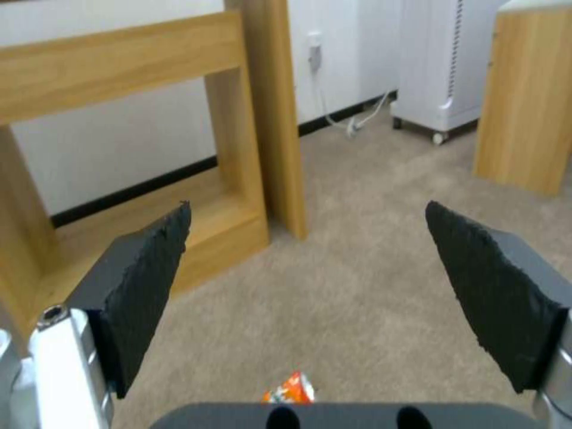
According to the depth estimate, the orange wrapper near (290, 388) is 0.485 metres from the camera.
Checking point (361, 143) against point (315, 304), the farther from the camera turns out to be point (361, 143).
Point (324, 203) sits 0.999 metres from the camera.
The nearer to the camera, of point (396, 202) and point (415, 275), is point (415, 275).
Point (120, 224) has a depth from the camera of 0.872 metres.
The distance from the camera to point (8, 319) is 0.756 metres.
